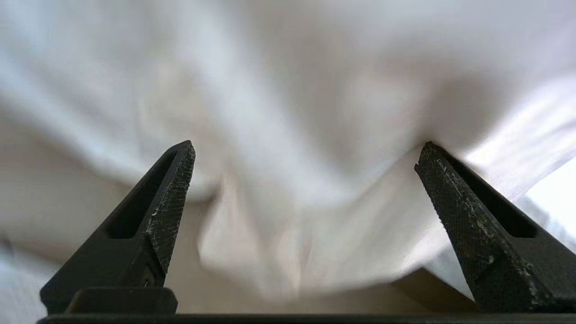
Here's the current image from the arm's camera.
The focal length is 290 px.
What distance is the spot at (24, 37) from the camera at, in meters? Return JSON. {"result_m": 0.369}
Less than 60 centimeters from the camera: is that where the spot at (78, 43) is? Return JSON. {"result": true}
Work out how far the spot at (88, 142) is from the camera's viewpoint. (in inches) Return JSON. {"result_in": 18.4}
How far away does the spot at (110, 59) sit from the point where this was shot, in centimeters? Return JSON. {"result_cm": 36.8}
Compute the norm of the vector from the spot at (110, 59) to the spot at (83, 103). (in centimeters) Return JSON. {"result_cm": 9.8}
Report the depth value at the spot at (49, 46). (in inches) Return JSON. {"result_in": 14.5}
